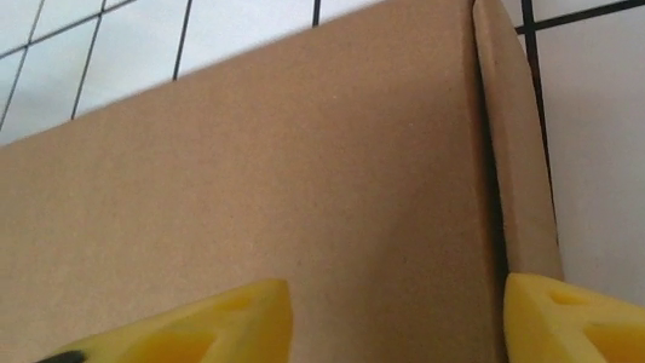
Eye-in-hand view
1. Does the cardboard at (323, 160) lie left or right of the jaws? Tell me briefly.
Left, judging by the image.
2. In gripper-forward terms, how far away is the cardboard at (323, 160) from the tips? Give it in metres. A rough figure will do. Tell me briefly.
About 0.04 m along the axis.
